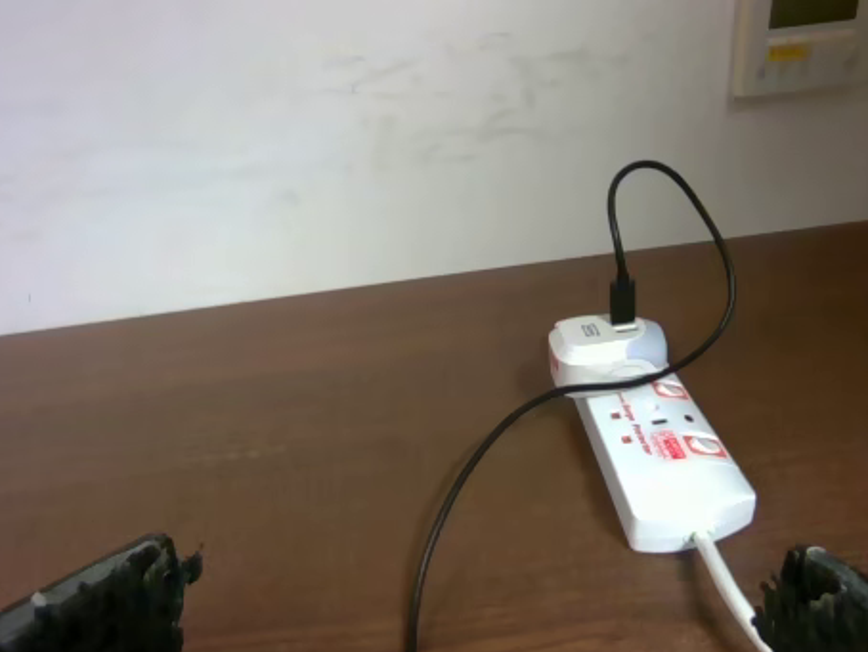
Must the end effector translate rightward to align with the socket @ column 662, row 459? Yes
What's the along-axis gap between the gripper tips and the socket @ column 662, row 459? 20.2 centimeters forward.
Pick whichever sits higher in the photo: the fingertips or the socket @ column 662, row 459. The socket @ column 662, row 459.
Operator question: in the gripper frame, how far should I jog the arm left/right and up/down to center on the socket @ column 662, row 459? 9.3 centimeters right; 12.1 centimeters down.
